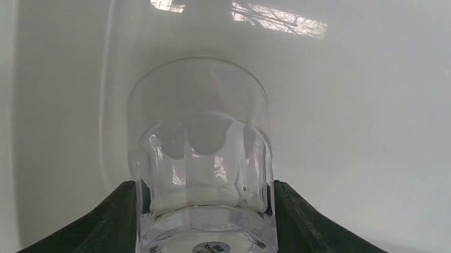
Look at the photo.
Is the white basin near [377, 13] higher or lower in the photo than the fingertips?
higher
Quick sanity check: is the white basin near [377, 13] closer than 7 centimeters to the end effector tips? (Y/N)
N
